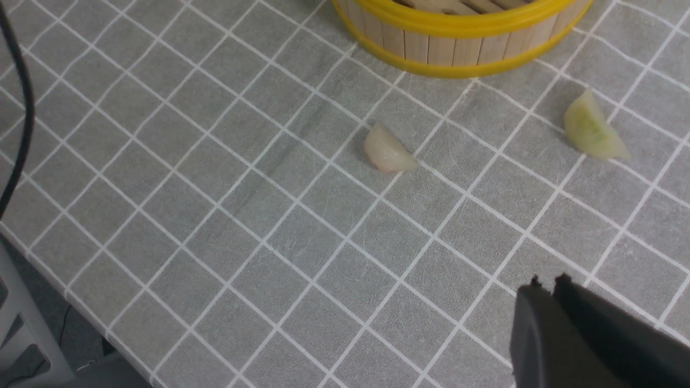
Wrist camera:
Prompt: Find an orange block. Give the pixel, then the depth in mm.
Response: Not visible.

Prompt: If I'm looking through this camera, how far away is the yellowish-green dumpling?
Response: About 341 mm.

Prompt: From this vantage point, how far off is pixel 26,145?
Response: About 422 mm.

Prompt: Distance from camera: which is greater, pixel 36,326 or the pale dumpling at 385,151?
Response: Pixel 36,326.

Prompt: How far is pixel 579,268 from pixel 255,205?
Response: About 239 mm.

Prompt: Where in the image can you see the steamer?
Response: 458,27

